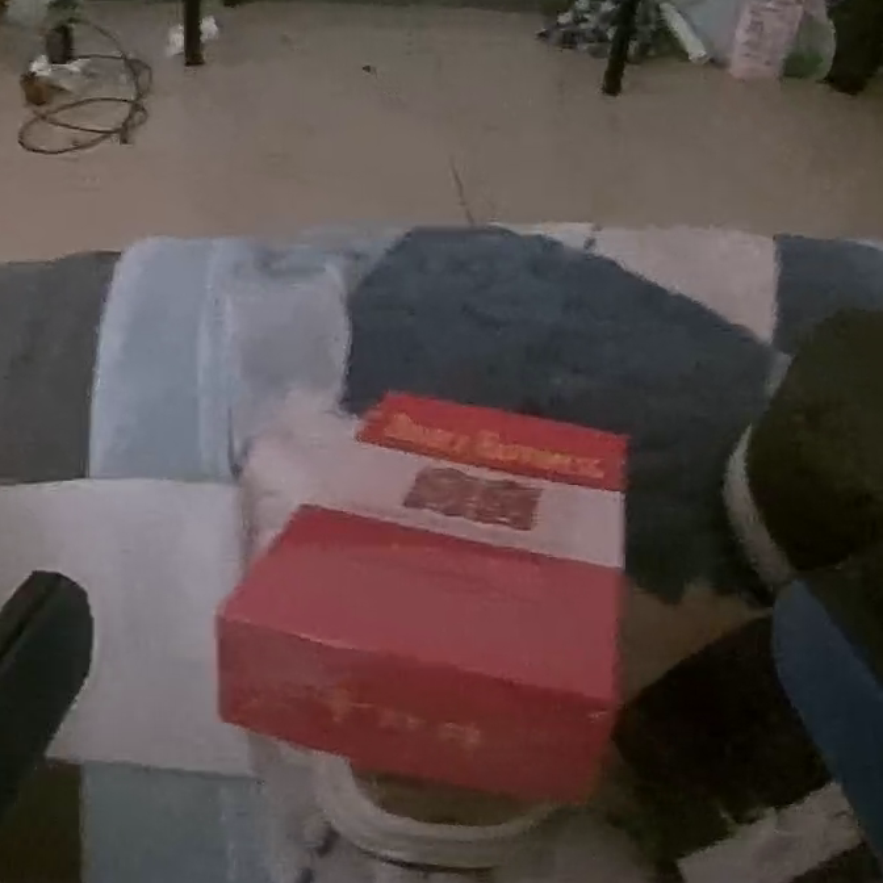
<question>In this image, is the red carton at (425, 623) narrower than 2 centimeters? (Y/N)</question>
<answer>N</answer>
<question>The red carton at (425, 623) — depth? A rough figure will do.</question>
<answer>Roughly 9 centimeters</answer>
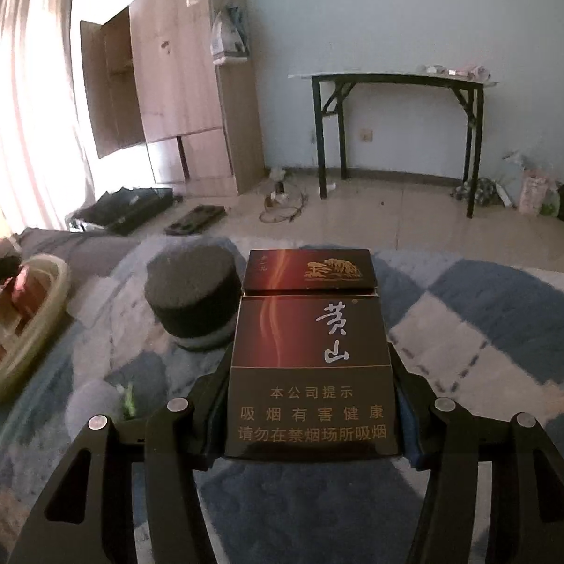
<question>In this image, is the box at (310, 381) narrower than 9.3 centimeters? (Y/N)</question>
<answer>Y</answer>
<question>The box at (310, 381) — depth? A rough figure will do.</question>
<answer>Roughly 8 centimeters</answer>
